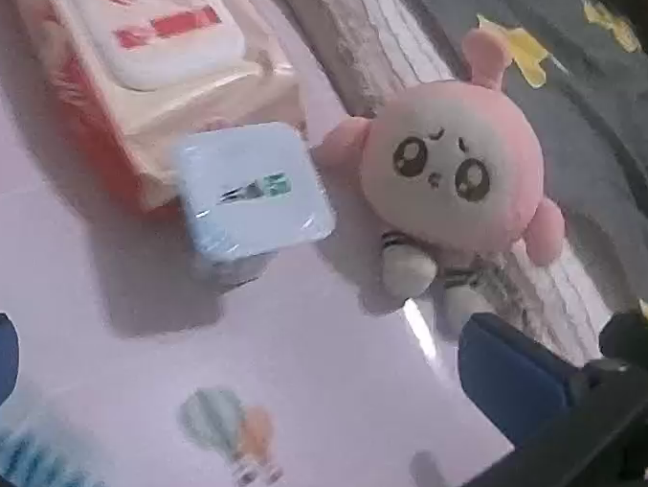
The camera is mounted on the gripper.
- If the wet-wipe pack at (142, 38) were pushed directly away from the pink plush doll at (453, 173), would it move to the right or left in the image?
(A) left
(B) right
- A
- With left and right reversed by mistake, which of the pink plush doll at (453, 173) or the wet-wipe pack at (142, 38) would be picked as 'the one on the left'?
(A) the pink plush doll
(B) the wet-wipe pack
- A
